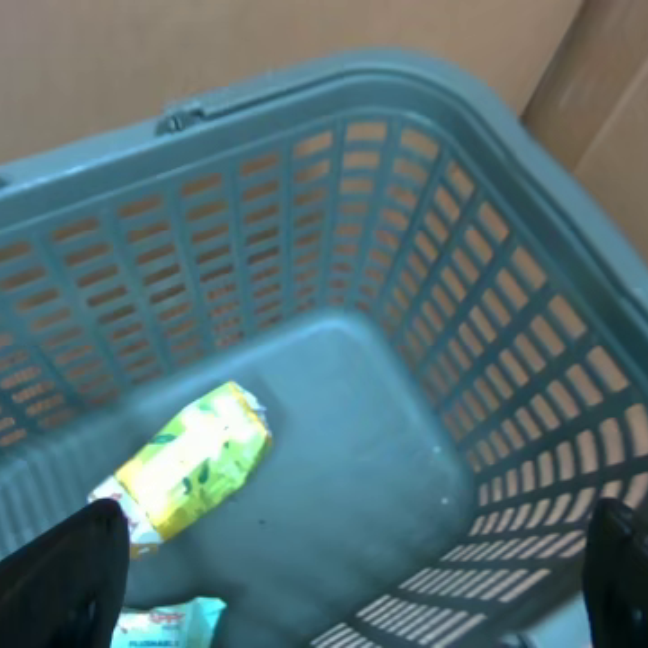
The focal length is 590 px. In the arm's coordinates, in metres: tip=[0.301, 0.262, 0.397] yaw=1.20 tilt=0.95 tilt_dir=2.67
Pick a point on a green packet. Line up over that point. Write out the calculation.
Green packet: at (202, 456)
Spot straight below the gripper: (267, 609)
Gap right in the picture ≈ -0.056 m
Gap up in the picture ≈ 0.100 m
Picture right, in the arm's axes = (cos(yaw), sin(yaw)) = (cos(1.20), sin(1.20)) = (0.362, 0.932)
Picture up, in the arm's axes = (-sin(yaw), cos(yaw)) = (-0.932, 0.362)
Move = gap right × picture right + gap up × picture up = -0.056 × (0.362, 0.932) + 0.100 × (-0.932, 0.362) = (-0.113, -0.016) m
Target = tip + move = (0.301, 0.262) + (-0.113, -0.016) = (0.188, 0.246) m
Length of the move = √((-0.113)² + (-0.016)²) = 0.114 m
Lined up before moving (within 0.02 m)? 0.114 ≥ 0.02, so no
